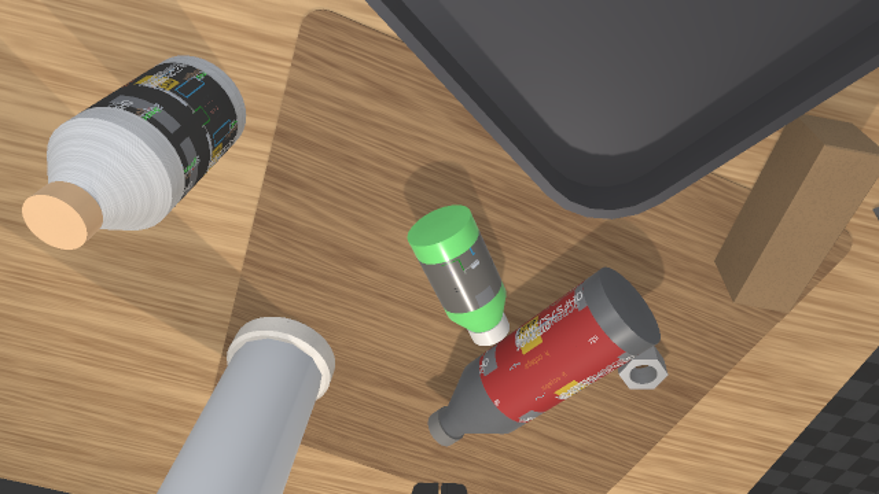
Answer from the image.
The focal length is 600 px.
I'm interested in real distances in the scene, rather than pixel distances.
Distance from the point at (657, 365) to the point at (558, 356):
10 centimetres
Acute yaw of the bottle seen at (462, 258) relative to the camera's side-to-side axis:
67 degrees
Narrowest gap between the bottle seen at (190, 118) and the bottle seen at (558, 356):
24 centimetres
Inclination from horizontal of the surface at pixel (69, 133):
56 degrees
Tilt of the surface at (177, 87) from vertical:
0 degrees
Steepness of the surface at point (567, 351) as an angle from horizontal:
30 degrees
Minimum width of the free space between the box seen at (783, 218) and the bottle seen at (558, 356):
5 centimetres
